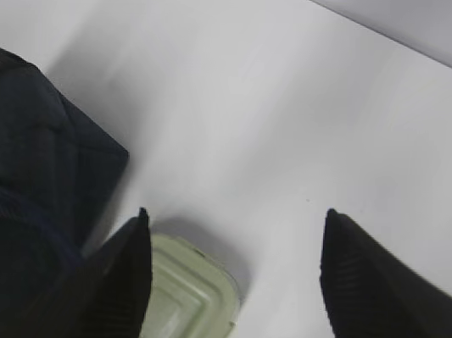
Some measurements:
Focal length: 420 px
**How far does the camera sit from the box located at column 185, row 312?**
31.4 centimetres

**How far left or right should I steer the arm to line up with the box located at column 185, row 312?**
left: 3.6 centimetres

**Should the gripper go up or down in the onboard camera view so it's aimed squarely at the box located at column 185, row 312?**
down

